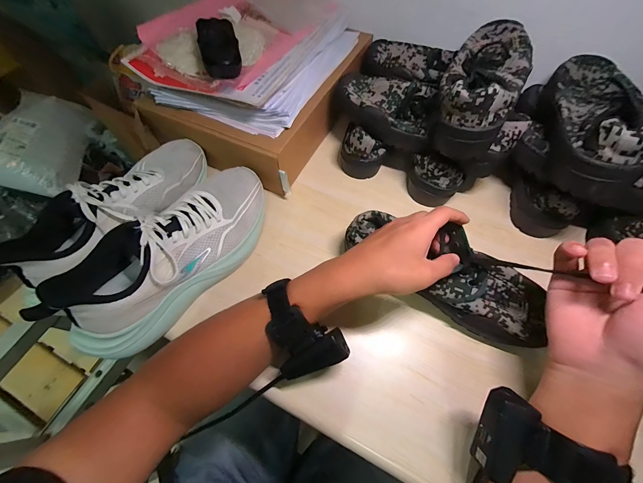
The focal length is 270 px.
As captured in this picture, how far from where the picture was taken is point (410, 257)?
25.8cm

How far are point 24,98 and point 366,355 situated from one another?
118.2cm

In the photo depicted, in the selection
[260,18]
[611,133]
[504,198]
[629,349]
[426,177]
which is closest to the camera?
[629,349]

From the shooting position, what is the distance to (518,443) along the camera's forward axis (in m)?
0.222

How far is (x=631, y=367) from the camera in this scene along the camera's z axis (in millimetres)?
203

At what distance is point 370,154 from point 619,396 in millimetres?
359

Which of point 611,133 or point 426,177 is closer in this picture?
point 611,133

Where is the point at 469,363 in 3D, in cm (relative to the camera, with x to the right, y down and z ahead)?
(17.4, 14.4, 32.2)

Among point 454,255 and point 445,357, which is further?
point 445,357

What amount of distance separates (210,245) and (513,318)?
1.193ft

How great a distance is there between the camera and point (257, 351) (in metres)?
0.254

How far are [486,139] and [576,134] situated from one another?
8.9cm

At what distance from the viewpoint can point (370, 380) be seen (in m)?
0.308

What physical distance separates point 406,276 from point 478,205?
260 millimetres

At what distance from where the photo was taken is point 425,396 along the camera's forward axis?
30.2 cm

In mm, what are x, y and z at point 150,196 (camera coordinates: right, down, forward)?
(-226, -60, 361)

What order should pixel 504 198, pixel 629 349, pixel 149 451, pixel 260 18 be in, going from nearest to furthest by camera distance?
pixel 629 349
pixel 149 451
pixel 504 198
pixel 260 18

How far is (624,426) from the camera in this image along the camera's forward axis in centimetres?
20.8

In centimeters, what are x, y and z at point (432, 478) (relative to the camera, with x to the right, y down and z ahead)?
(11.0, 23.5, 27.1)

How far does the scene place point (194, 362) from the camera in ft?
0.827

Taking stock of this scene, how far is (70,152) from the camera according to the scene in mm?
782

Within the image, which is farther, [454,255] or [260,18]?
[260,18]

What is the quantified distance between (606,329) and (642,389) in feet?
0.144
